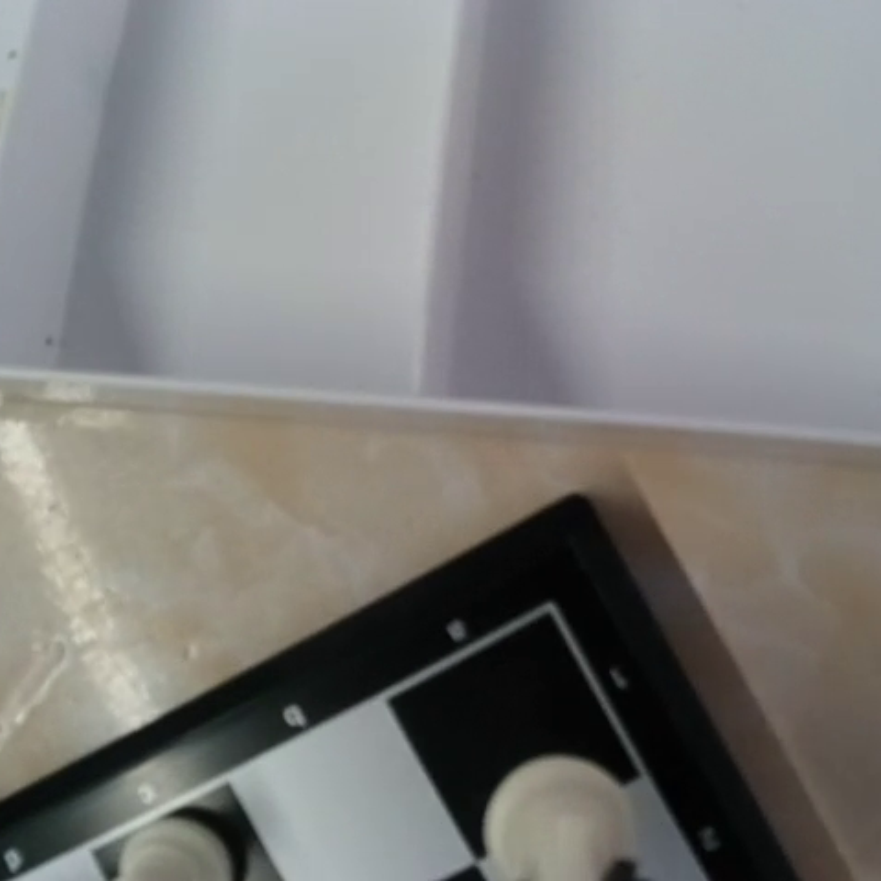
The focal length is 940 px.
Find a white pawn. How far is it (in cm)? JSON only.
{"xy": [557, 825], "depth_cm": 10.2}
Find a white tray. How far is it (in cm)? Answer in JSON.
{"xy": [713, 215], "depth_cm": 17.6}
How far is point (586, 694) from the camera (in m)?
0.153
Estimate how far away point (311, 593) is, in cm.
17.2
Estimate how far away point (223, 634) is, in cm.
17.1
